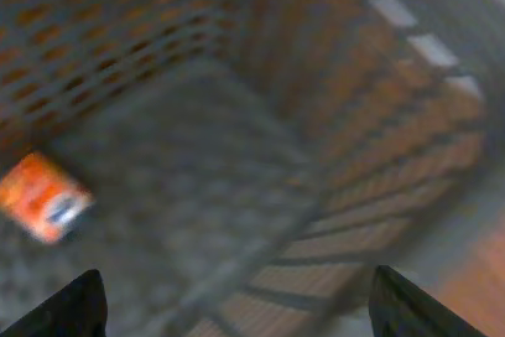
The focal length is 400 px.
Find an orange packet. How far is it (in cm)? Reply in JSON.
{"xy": [37, 195], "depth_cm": 36.7}
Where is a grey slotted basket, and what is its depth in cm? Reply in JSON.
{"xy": [285, 91], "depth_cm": 41.3}
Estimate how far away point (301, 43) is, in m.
0.355
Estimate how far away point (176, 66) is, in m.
0.456
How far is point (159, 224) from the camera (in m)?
0.399
